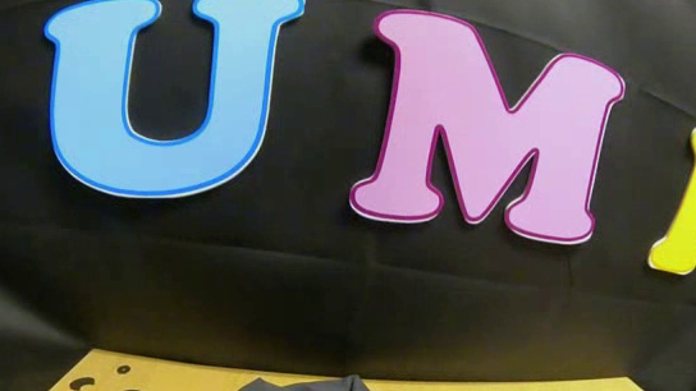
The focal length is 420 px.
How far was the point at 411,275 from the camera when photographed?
0.55 m

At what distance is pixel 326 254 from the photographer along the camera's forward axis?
0.53 metres

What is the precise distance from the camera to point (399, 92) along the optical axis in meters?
0.47

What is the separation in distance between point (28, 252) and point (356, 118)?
0.54 m

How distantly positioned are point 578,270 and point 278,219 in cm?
45.2

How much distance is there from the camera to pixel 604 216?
519 millimetres

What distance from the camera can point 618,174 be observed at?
0.51 m

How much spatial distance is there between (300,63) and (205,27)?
0.427 feet

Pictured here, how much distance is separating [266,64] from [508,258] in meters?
0.43

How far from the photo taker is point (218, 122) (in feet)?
1.53

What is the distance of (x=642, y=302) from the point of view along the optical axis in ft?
1.85

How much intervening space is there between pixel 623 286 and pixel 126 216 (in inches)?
30.23

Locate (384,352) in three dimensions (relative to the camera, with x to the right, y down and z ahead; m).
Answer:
(0.060, 0.273, 0.590)

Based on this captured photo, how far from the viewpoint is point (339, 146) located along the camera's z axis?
488 mm

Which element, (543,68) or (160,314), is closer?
(543,68)

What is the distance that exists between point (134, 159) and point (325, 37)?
284 millimetres

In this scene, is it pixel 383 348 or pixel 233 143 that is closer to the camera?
pixel 233 143

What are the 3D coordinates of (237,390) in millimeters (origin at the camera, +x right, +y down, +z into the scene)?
(-171, 333, 542)

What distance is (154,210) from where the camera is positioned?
19.50 inches

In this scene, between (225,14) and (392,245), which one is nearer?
(225,14)

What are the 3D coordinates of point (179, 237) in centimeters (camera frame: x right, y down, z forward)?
(-22.3, 5.5, 51.1)
